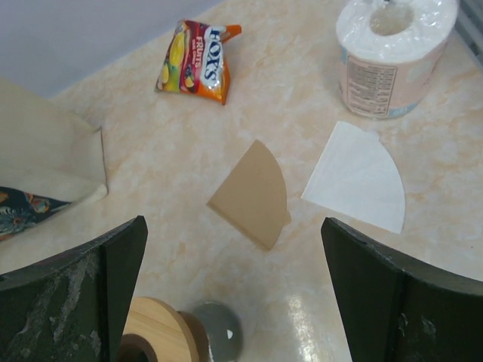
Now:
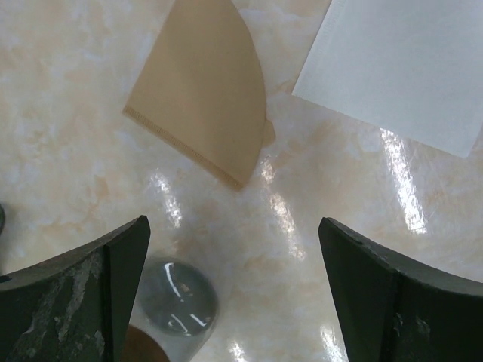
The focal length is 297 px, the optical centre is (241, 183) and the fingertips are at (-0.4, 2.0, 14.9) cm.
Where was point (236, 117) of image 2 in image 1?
[269, 208]
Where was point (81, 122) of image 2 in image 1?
[180, 209]
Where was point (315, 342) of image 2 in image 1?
out of view
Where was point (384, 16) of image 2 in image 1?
[347, 161]
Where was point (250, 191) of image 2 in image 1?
[274, 253]
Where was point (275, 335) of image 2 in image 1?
out of view
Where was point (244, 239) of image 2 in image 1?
[266, 287]
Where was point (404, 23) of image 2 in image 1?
[357, 164]
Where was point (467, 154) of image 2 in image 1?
[399, 232]
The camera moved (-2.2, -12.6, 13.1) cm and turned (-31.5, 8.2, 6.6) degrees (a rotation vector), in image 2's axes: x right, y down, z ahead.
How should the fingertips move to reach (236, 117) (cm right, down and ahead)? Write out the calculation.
Match in image 1: (269, 208)
Lens distortion: small
With the camera's turn undone = (269, 208) rotated by (31.5, -8.2, -6.6) degrees = (219, 33)
Shift in y = 33 - 117 = -84 px
Pixels from centre = 33 - 183 = -150 px
Depth = (focal length * move down - pixels from centre * move ahead) / shift = (297 * (-12.6) - (-150) * 13.1) / (-84) = (-3742.2 - (-1965)) / (-84) = -1777.2 / (-84) = 21.2 cm
Right of the camera = (x - centre x) * depth / focal length = (236 - 241) * 21.2 / 297 = -0.4 cm
Down from the camera = (y - centre y) * depth / focal length = (117 - 183) * 21.2 / 297 = -4.7 cm
From the fingertips = (right, down, depth) - fingertips = (-0.4, -4.7, 21.2) - (-0.4, 2.0, 14.9) = (0.0, -6.7, 6.3) cm
Between the fingers? no
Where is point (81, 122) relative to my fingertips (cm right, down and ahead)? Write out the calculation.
Match in image 1: (180, 209)
Lens distortion: small
With the camera's turn undone = (180, 209) rotated by (31.5, -8.2, -6.6) degrees = (117, 44)
Shift in y = 44 - 122 = -78 px
Pixels from centre = 44 - 183 = -139 px
Depth = (focal length * move down - pixels from centre * move ahead) / shift = (297 * (-12.6) - (-139) * 13.1) / (-78) = (-3742.2 - (-1820.9)) / (-78) = -1921.3 / (-78) = 24.6 cm
Right of the camera ~ -13.4 cm
Down from the camera ~ -5.1 cm
From the fingertips = (right, down, depth) - fingertips = (-13.4, -5.1, 24.6) - (-0.4, 2.0, 14.9) = (-13.0, -7.1, 9.7) cm
Between the fingers? no
